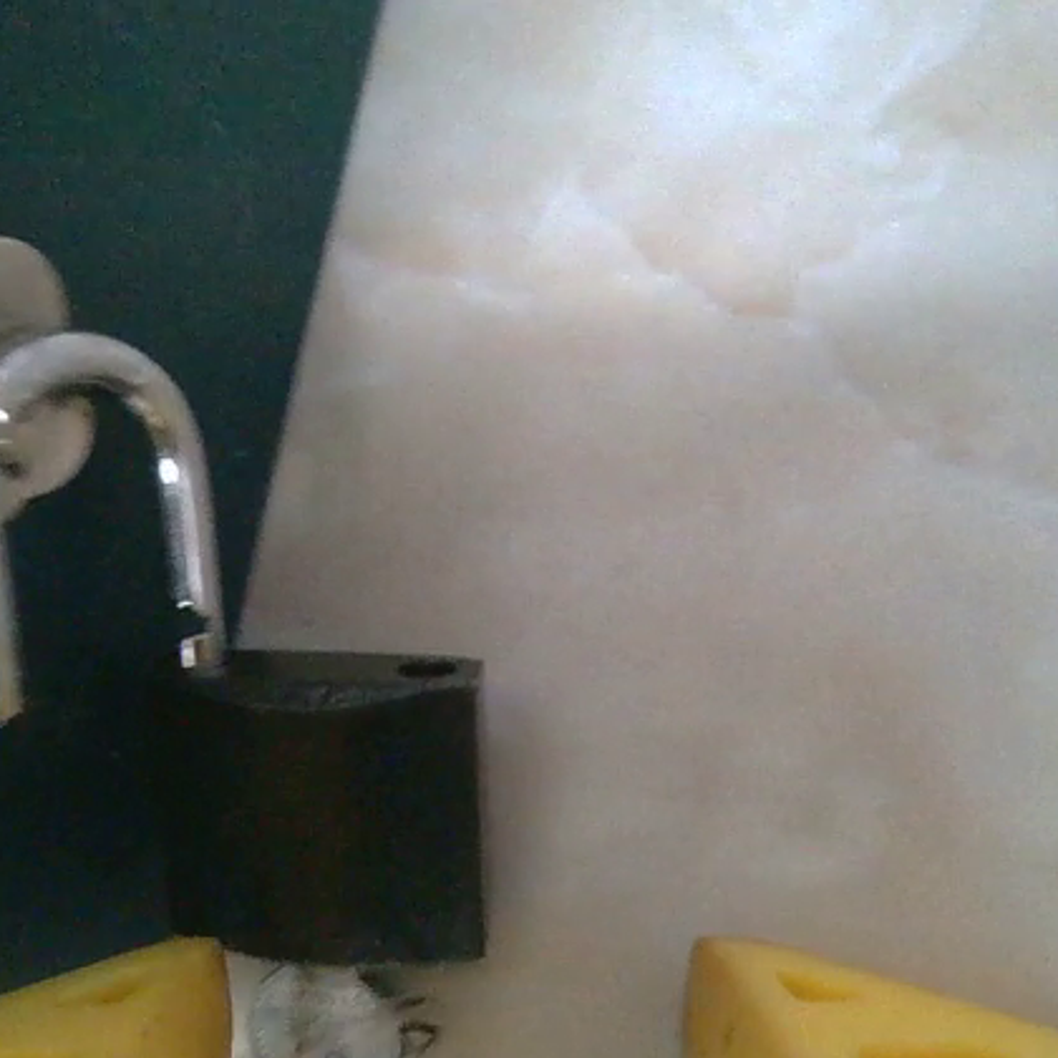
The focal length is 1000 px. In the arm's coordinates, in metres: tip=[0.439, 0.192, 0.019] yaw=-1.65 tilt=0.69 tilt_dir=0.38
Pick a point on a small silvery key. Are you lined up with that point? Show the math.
Small silvery key: at (331, 1029)
Spot straight below the gripper: (490, 972)
Gap right in the image ≈ -0.015 m
Gap up in the image ≈ -0.005 m
Image right, in the arm's axes = (cos(yaw), sin(yaw)) = (cos(-1.65), sin(-1.65)) = (-0.079, -0.997)
Image up, in the arm's axes = (-sin(yaw), cos(yaw)) = (0.997, -0.079)
Move = gap right × image right + gap up × image up = -0.015 × (-0.079, -0.997) + (-0.005) × (0.997, -0.079) = (-0.004, 0.015) m
Goal = tip + move = (0.439, 0.192) + (-0.004, 0.015) = (0.435, 0.207) m
Distance to move = √((-0.004)² + 0.015²) = 0.016 m
Lined up (within 0.02 m)? 0.016 < 0.02, so yes
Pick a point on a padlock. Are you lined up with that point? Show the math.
Padlock: at (326, 802)
Spot straight below the gripper: (490, 972)
Gap right in the image ≈ -0.009 m
Gap up in the image ≈ 0.017 m
Image right, in the arm's axes = (cos(yaw), sin(yaw)) = (cos(-1.65), sin(-1.65)) = (-0.079, -0.997)
Image up, in the arm's axes = (-sin(yaw), cos(yaw)) = (0.997, -0.079)
Move = gap right × image right + gap up × image up = -0.009 × (-0.079, -0.997) + 0.017 × (0.997, -0.079) = (0.018, 0.008) m
Goal = tip + move = (0.439, 0.192) + (0.018, 0.008) = (0.457, 0.200) m
Distance to move = √(0.018² + 0.008²) = 0.01970 m
Lined up (within 0.02 m)? 0.01970 < 0.02, so yes
